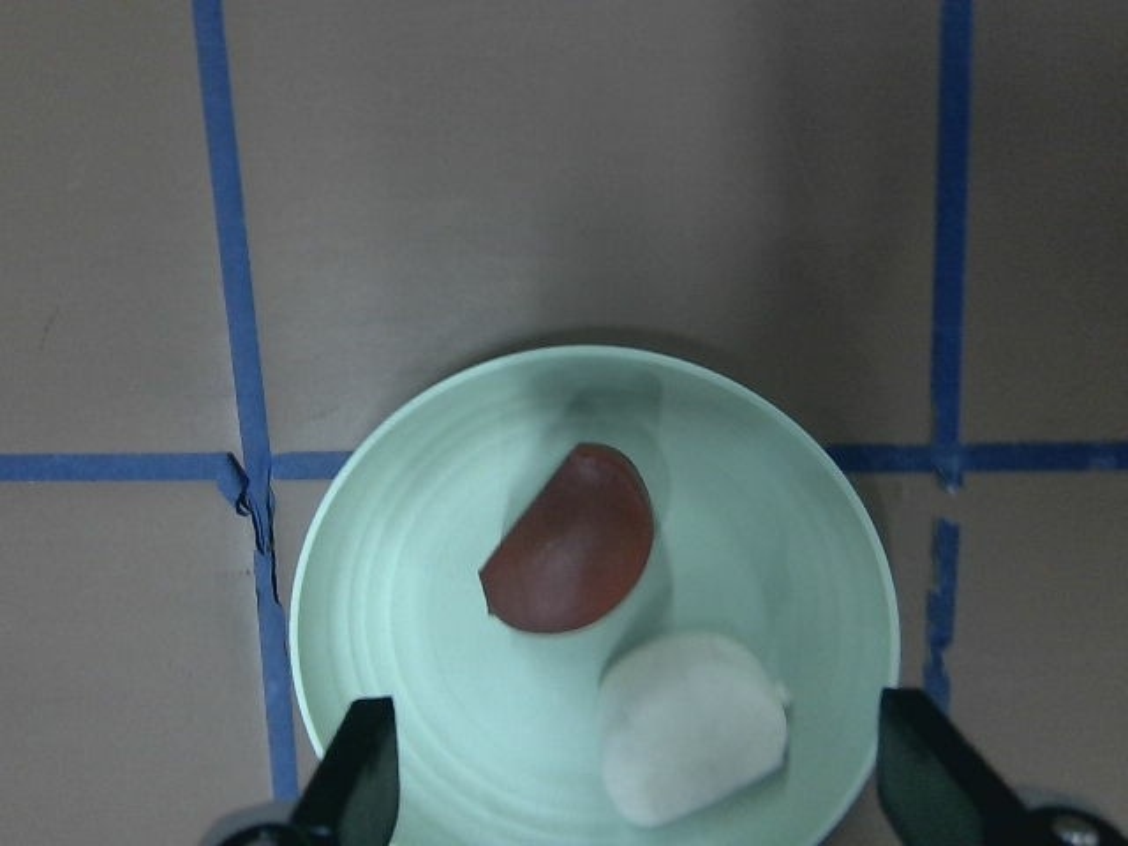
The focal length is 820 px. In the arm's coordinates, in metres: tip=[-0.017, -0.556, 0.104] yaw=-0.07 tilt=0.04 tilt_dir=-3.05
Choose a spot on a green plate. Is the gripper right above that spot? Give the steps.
Green plate: at (769, 559)
Where the gripper would land: (622, 583)
Offset right in the picture ≈ 0.050 m
Offset up in the picture ≈ -0.003 m
Picture right, in the arm's axes = (cos(yaw), sin(yaw)) = (cos(-0.07), sin(-0.07)) = (0.998, -0.070)
Picture up, in the arm's axes = (-sin(yaw), cos(yaw)) = (0.070, 0.998)
Move = offset right × picture right + offset up × picture up = 0.050 × (0.998, -0.070) + (-0.003) × (0.070, 0.998) = (0.050, -0.006) m
Goal = tip + move = (-0.017, -0.556) + (0.050, -0.006) = (0.033, -0.562) m
Distance to move = √(0.050² + (-0.006)²) = 0.050 m
Lined up (within 0.02 m)? 0.050 ≥ 0.02, so no
